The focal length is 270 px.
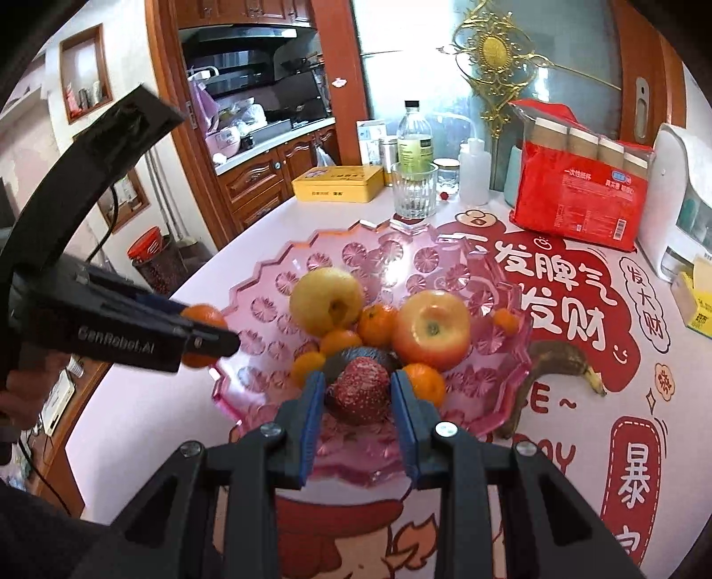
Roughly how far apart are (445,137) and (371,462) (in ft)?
2.083

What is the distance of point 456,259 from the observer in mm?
270

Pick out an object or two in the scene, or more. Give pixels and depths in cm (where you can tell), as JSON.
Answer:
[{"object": "bowl", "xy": [249, 383], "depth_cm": 20.5}, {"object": "red strawberry-like fruit", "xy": [361, 388], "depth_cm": 11.3}, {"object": "orange", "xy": [203, 319]}, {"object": "brown overripe banana", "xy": [556, 361], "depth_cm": 20.2}, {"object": "glass tumbler", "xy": [414, 192]}, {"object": "avocado", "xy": [352, 356]}]

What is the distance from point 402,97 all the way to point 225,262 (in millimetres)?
532

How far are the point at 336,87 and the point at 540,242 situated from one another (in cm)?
56.8

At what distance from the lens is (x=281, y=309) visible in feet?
0.932

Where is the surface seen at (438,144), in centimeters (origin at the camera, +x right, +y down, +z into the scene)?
(18.9, -37.8, 53.2)

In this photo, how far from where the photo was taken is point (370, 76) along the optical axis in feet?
1.553

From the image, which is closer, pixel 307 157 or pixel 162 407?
pixel 162 407

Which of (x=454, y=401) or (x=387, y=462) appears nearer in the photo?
(x=387, y=462)

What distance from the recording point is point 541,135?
0.280 meters

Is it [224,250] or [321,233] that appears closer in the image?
[321,233]

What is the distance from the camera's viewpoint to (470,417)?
15.6 centimetres

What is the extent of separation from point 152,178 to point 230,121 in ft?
1.808

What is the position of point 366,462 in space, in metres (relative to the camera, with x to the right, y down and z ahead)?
(0.005, 0.092, 0.142)

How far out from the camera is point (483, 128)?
0.466 m

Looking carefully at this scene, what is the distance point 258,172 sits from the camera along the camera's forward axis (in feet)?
4.253

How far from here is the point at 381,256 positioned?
316 mm
